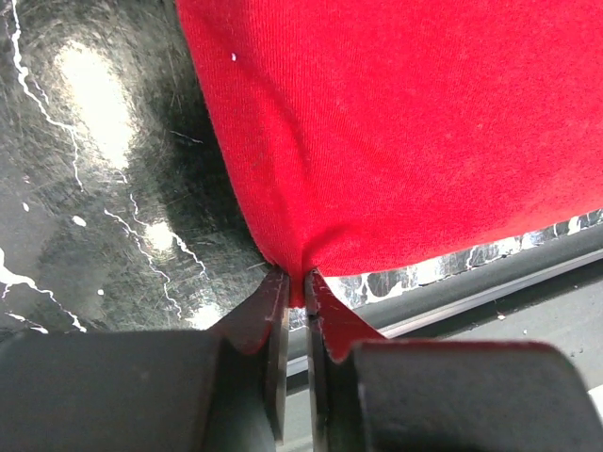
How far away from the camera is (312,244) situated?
0.466 ft

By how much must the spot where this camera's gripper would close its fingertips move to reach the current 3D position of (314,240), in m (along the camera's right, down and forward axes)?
(0.006, -0.015, -0.007)

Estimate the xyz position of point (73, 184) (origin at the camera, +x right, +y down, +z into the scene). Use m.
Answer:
(-0.073, -0.014, 0.115)

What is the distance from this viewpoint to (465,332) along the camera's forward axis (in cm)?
20.8

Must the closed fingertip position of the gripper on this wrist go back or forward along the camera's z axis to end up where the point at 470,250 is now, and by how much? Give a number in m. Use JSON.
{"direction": "forward", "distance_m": 0.025}

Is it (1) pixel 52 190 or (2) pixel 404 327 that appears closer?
(1) pixel 52 190

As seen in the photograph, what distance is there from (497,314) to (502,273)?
2.5 centimetres

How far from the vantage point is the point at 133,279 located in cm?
13.7

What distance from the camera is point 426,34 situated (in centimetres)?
11.4

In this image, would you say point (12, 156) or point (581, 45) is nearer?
point (12, 156)

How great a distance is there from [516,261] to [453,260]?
0.052 metres

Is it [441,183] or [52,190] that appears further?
[441,183]

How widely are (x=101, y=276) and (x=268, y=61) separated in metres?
0.095

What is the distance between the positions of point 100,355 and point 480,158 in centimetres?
14.1

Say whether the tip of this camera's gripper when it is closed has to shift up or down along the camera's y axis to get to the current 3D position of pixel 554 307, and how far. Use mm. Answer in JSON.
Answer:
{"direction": "down", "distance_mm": 27}

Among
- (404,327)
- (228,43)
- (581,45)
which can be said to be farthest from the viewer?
(404,327)

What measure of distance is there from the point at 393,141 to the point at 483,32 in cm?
4.4

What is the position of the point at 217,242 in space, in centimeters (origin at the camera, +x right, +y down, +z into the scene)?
(-3.2, 0.5, 13.9)

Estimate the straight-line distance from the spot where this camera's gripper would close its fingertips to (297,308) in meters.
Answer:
0.022

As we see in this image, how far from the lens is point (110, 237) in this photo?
0.127 metres

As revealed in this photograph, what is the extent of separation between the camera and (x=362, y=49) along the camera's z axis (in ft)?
0.368

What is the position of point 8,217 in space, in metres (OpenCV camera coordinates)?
(-0.093, -0.004, 0.115)

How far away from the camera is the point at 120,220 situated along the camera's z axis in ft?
0.409

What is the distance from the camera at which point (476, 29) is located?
0.116 m

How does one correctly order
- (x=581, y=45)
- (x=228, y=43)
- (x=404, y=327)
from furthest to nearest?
(x=404, y=327) > (x=581, y=45) > (x=228, y=43)

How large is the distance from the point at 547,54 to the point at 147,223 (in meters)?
0.151

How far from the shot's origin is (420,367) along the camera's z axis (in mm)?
34
